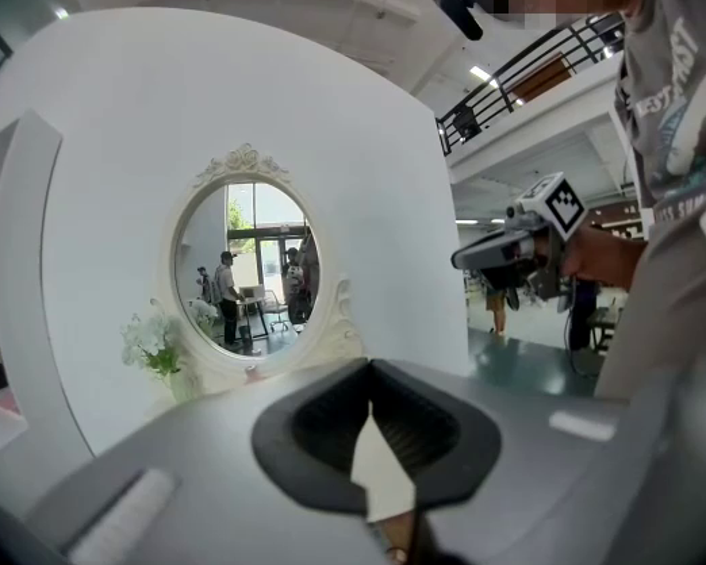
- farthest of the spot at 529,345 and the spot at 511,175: the spot at 511,175
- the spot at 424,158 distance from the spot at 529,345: 2.6 metres
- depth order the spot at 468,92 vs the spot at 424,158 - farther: the spot at 468,92
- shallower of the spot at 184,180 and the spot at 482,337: the spot at 184,180
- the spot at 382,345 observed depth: 0.7 metres
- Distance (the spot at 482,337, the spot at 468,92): 5.5 metres
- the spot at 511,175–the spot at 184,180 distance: 4.2 metres
